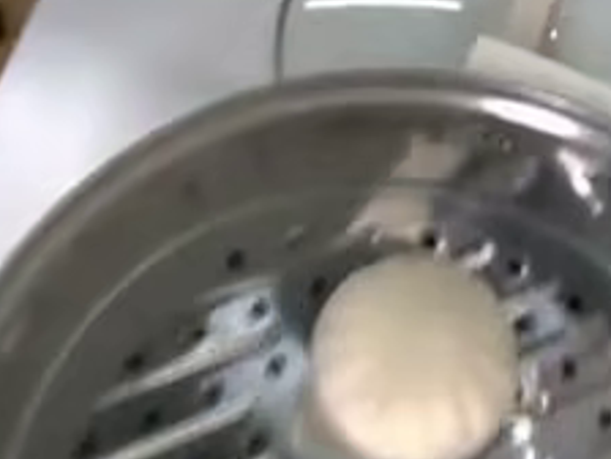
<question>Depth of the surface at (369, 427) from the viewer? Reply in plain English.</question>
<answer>The distance from the camera to the surface at (369, 427) is 12.2 inches.</answer>
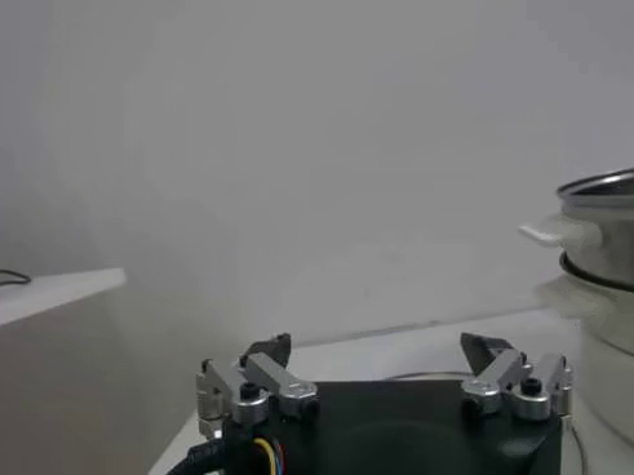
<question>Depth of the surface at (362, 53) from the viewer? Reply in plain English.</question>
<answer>The distance from the camera to the surface at (362, 53) is 25.4 inches.</answer>
